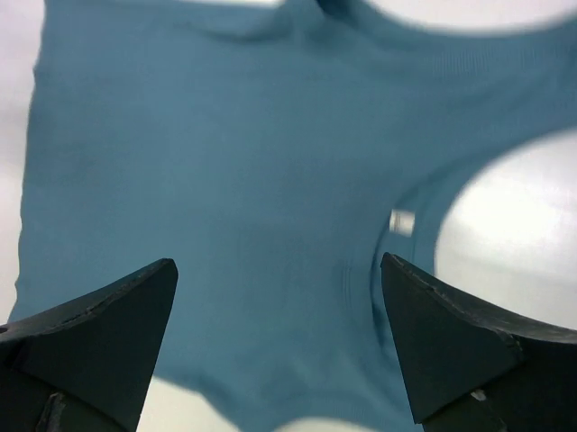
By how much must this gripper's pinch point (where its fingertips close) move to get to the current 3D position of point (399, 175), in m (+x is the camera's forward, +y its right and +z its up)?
(0.105, 0.085, 0.047)

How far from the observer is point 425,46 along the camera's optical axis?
0.249 m

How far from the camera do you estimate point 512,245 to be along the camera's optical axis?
0.747 feet

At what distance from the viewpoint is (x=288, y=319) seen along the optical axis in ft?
0.922

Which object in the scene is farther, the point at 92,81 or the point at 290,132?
the point at 92,81

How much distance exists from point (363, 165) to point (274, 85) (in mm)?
98

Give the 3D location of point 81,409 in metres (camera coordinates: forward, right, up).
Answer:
(0.082, -0.048, -0.046)

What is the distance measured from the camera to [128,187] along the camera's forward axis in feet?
1.106

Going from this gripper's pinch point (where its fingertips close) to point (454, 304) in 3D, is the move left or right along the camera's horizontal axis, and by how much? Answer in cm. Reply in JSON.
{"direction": "right", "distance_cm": 4.8}

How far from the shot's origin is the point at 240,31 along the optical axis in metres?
0.298

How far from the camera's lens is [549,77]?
223mm

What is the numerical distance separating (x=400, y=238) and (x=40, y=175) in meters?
0.374

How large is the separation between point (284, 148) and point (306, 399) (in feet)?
0.652

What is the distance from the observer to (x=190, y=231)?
314 mm

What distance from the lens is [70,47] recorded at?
364 mm

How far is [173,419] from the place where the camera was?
320mm

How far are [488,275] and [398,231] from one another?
0.064m

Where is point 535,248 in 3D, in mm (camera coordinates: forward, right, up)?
(223, 158, -22)

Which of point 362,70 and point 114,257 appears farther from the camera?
point 114,257

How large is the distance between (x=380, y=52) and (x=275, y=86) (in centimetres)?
8.4

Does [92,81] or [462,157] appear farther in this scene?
[92,81]

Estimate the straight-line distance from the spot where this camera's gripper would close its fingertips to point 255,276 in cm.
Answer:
14.8

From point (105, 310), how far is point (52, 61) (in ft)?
1.290

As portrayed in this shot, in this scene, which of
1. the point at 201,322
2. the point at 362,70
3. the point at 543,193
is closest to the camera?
the point at 543,193

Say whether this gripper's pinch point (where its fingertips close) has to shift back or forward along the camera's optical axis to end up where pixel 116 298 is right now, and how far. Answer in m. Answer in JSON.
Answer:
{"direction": "back", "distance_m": 0.051}

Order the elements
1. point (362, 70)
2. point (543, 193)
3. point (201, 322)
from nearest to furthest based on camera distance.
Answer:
point (543, 193), point (362, 70), point (201, 322)

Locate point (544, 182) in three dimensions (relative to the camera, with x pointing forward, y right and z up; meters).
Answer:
(0.223, 0.164, 0.020)
